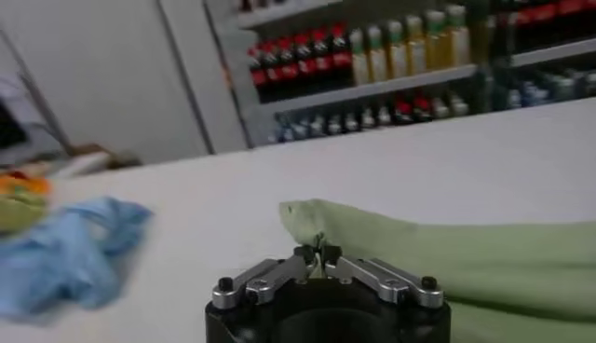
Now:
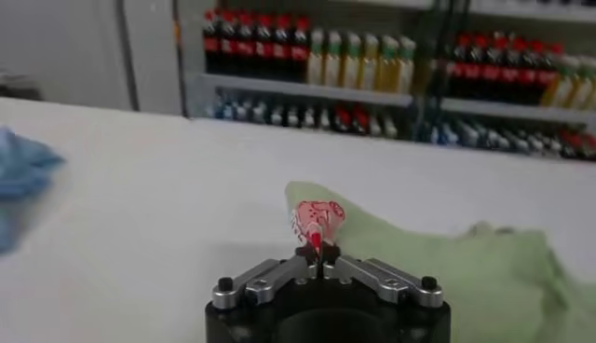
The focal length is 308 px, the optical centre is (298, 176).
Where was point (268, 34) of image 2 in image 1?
[308, 51]
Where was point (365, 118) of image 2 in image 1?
[427, 102]
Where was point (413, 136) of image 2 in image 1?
[486, 107]
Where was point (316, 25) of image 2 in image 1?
[352, 26]
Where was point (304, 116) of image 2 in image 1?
[362, 117]
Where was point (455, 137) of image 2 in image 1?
[543, 93]
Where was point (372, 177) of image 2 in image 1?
[435, 164]
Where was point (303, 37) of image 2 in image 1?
[341, 42]
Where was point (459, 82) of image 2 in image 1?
[530, 30]
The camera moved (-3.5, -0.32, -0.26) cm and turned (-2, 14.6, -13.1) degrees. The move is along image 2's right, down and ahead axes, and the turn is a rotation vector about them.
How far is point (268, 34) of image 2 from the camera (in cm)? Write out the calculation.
In image 1: (308, 51)
Lens distortion: small
Without the rotation = (308, 51) rotated by (2, -14.6, 13.1) degrees = (259, 33)
Shift in x = 259 - 268 = -9 px, too small to triangulate
Estimated depth ≈ 120.9 cm
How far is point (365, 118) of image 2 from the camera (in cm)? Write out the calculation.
In image 1: (427, 102)
Lens distortion: small
Without the rotation = (427, 102) rotated by (2, -14.6, 13.1) degrees = (356, 117)
Shift in x = 356 - 365 = -9 px, too small to triangulate
Estimated depth ≈ 135.0 cm
